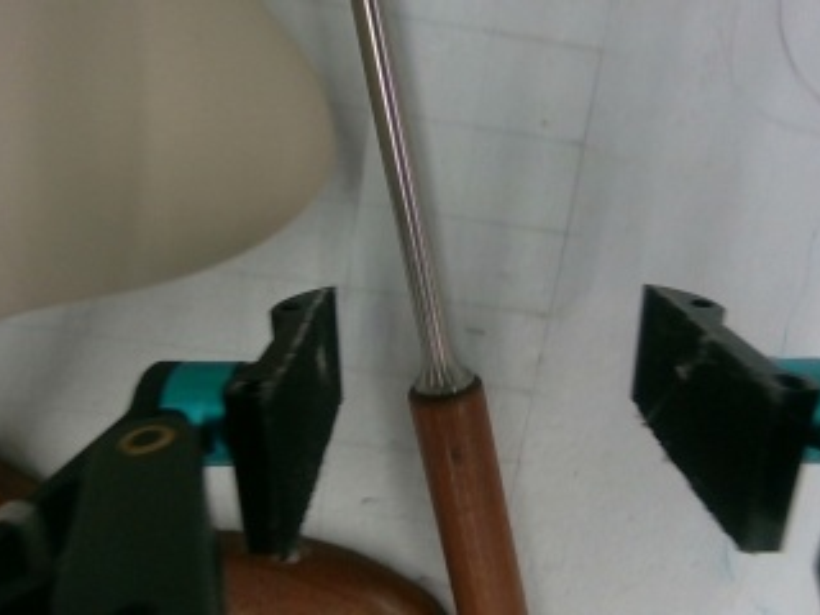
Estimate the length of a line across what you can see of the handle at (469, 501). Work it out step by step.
Actual size ≈ 1.7 cm
Opposite edges: (433, 508), (503, 495)
Apparent size = sqrt((503 - 433)^2 + (508 - 495)^2) = 71 px
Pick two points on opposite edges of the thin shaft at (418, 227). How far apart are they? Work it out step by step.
Actual size ≈ 7.6 cm
Opposite edges: (388, 42), (446, 393)
Apparent size = sqrt((446 - 388)^2 + (393 - 42)^2) = 356 px
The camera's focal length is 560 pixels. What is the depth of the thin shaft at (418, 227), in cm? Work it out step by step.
Depth = focal length * actual size / apparent size = 560 * 7.6 / 356 = 12.0 cm
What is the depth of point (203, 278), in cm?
12.7
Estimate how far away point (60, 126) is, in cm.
7.2
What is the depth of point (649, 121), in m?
0.122
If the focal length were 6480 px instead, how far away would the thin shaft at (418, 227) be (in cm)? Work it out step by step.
Depth = focal length * actual size / apparent size = 6480 * 7.6 / 356 = 138.3 cm
